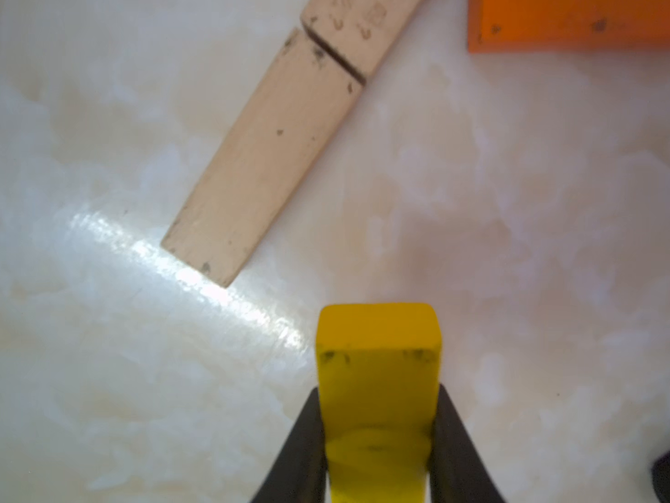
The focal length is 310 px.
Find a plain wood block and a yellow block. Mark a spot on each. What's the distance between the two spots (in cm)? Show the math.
Plain wood block: at (306, 93), depth ≈ 9.3 cm
Yellow block: at (380, 343), depth ≈ 7.2 cm
Difference across the image ≈ 6.6 cm
Depth difference = 9.3 − 7.2 = 2.1 cm
Distance = √(difference across the image² + depth difference²) = √(6.6² + 2.1²) = 6.9 cm
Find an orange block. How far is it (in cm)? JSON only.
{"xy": [544, 0], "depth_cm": 9.2}
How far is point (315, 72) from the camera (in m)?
0.09
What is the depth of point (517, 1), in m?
0.09
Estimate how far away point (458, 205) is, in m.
0.12
